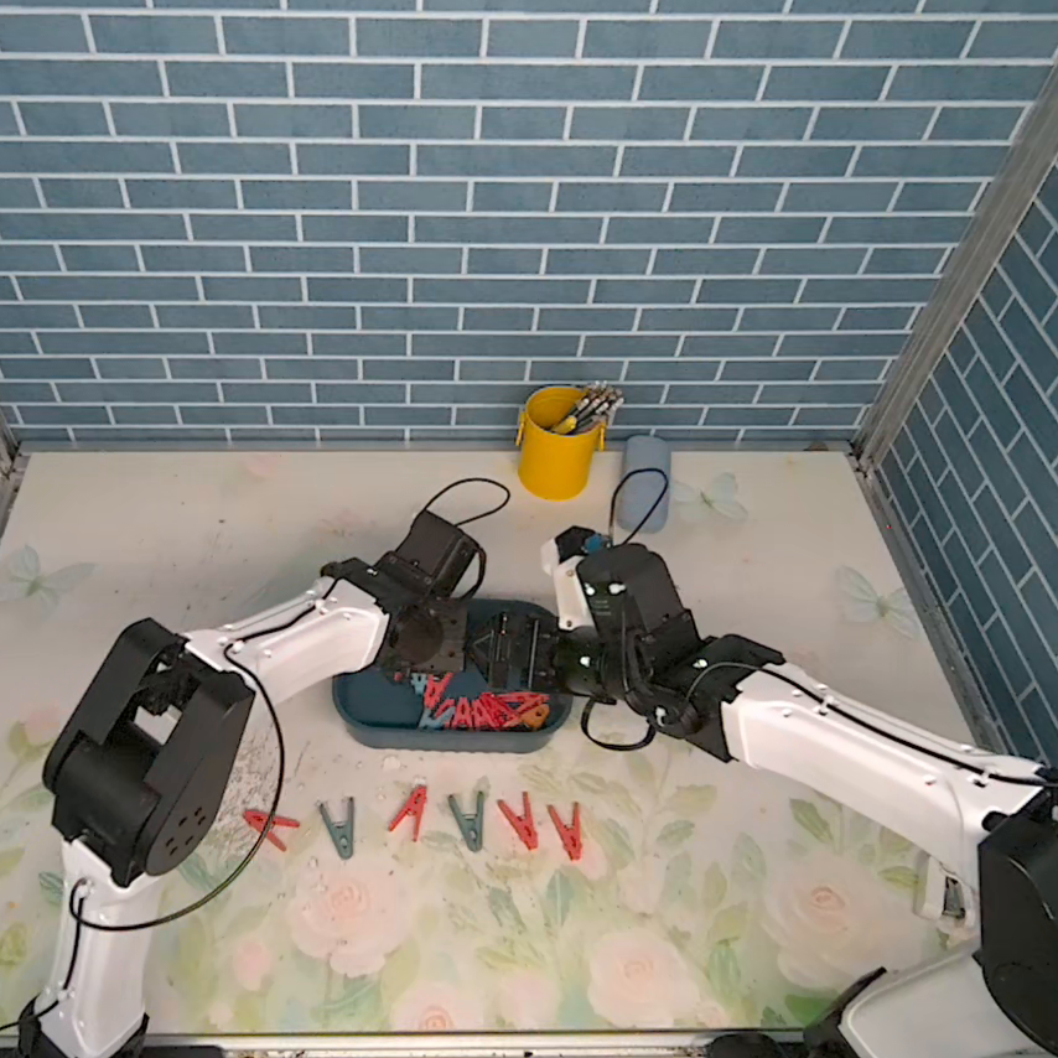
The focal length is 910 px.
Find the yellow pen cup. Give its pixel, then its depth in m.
(556, 461), 1.148 m
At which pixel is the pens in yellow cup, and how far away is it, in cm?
(592, 411), 105.4 cm
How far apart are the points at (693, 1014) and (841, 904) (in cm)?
18.4
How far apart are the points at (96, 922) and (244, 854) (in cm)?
31.8
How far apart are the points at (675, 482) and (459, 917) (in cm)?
62.0
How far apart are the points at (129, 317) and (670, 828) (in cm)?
83.6
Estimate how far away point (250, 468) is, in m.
1.216
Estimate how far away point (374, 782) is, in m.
0.933
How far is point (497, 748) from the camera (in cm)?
94.4
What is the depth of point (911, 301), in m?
1.100
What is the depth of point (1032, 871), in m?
0.434
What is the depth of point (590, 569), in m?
0.703
